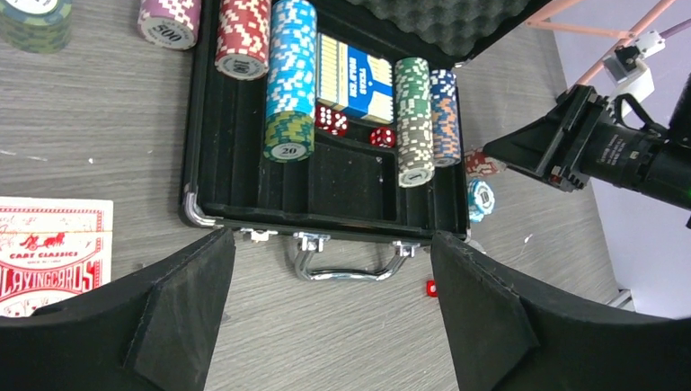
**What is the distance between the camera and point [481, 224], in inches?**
About 19.7 in.

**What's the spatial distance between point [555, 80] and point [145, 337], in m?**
About 0.830 m.

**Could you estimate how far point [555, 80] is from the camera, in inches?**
About 29.0 in.

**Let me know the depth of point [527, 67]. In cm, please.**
About 67.4 cm.

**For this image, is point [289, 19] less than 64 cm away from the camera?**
Yes.

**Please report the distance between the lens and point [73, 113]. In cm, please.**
About 24.5 cm.

